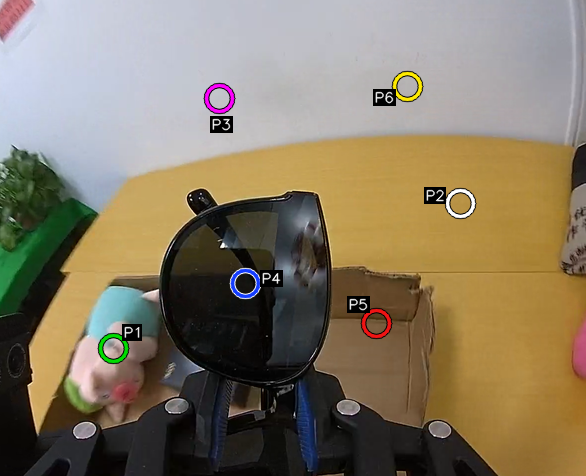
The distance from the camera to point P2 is 48.2 cm.
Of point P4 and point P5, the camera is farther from point P5.
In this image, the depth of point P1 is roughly 32.4 cm.
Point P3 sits 66.4 cm from the camera.
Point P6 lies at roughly 57.1 cm from the camera.
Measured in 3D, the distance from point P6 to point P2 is 28.3 cm.
